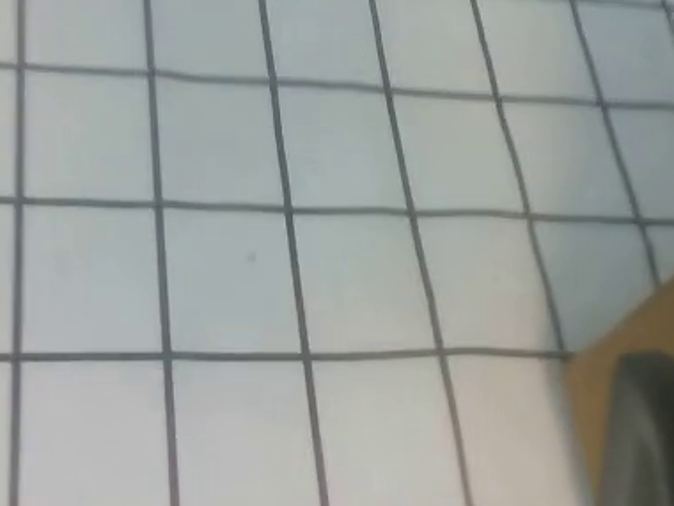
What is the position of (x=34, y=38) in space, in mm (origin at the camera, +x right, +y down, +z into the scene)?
(-99, -70, 344)

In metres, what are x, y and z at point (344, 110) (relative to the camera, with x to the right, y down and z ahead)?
(0.003, -0.049, 0.367)

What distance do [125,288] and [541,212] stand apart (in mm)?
149

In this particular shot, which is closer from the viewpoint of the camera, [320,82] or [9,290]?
[9,290]

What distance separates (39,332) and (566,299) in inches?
6.64

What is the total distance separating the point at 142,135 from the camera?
338mm

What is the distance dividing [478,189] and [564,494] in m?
0.107

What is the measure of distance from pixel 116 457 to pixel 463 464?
0.101 m

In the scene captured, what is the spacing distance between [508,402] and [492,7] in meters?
0.162

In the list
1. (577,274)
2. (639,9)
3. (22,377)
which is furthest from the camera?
(639,9)

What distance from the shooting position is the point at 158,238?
32.2 centimetres

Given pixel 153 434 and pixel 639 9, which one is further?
pixel 639 9

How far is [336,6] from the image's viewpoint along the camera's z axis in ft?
1.280

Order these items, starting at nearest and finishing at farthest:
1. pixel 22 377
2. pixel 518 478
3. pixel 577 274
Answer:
1. pixel 22 377
2. pixel 518 478
3. pixel 577 274

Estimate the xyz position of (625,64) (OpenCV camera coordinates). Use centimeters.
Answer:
(11.1, -7.3, 42.2)

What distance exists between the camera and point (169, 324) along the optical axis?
0.310 meters

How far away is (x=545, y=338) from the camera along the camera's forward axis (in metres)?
0.348

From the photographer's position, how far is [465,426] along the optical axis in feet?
1.064

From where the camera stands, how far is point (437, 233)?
357 mm

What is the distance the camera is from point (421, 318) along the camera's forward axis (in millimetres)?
339

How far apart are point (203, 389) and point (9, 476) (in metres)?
0.058

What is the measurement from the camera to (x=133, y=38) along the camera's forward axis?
0.356 m

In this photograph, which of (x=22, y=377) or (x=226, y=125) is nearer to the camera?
(x=22, y=377)
